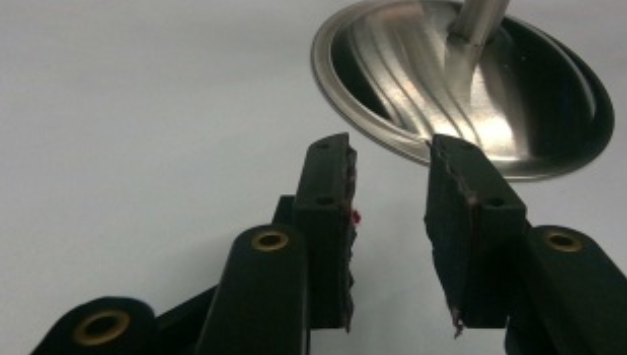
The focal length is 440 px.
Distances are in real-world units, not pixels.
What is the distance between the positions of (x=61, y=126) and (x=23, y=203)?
1.39 inches

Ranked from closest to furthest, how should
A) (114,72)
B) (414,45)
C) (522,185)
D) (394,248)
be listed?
(394,248) → (522,185) → (114,72) → (414,45)

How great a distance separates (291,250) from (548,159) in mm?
142

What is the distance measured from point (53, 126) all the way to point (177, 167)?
0.164 ft

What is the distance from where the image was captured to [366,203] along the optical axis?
0.153m

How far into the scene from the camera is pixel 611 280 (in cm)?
5.9

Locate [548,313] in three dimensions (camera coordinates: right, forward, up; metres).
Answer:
(0.032, 0.058, -0.019)

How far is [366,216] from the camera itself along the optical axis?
0.149m

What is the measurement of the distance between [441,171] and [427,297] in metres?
0.055

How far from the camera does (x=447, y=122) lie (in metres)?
0.180

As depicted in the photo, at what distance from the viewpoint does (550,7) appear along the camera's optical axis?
270mm

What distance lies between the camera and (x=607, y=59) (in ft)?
0.762

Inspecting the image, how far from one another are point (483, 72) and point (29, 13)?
0.218 m

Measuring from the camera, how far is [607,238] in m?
0.150

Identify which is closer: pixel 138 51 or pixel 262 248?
pixel 262 248

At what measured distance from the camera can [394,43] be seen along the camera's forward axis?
0.214 meters

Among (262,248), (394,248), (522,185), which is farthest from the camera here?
(522,185)

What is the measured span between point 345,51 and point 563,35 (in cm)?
14.1

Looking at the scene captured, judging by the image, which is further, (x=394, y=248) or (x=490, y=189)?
(x=394, y=248)

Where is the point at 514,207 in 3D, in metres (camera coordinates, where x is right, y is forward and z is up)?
(0.034, 0.072, -0.005)

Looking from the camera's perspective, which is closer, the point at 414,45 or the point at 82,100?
the point at 82,100

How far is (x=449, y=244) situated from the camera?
0.085m

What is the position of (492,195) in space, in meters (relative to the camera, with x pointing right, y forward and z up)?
(0.031, 0.075, -0.003)
